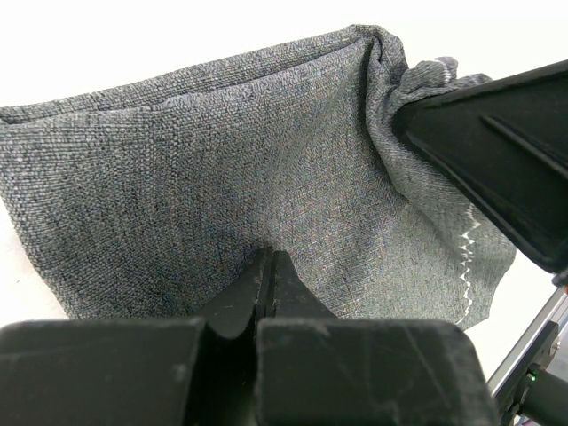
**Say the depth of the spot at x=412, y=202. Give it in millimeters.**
around 187 millimeters

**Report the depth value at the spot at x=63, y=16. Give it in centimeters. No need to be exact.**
around 9 centimeters

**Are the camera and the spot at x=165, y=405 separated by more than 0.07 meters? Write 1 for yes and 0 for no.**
0

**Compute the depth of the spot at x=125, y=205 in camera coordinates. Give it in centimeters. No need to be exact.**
around 11 centimeters

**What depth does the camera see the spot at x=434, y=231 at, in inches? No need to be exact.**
around 8 inches

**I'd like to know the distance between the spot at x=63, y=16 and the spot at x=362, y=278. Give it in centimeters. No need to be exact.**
around 16 centimeters

